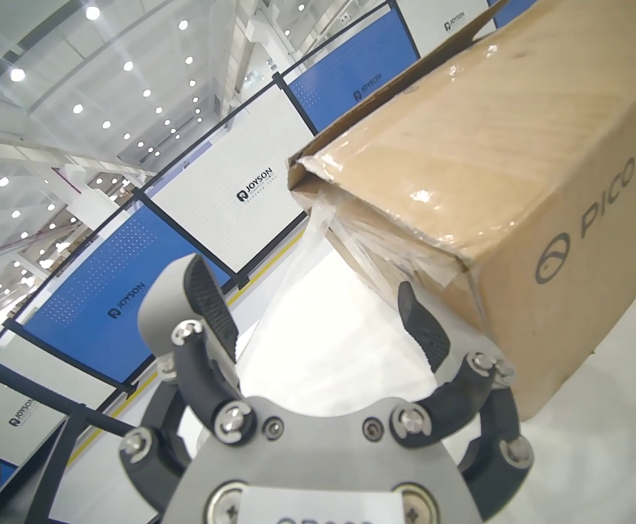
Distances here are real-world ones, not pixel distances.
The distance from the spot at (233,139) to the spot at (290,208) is 790 millimetres.
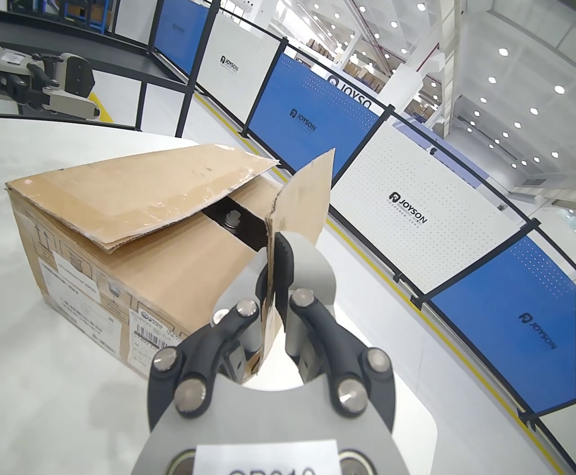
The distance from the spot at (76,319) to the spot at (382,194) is 2391 millimetres.
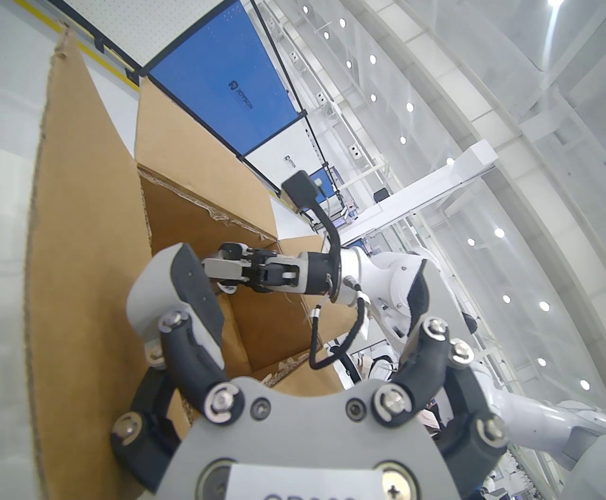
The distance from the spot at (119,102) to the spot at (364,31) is 6577 millimetres.
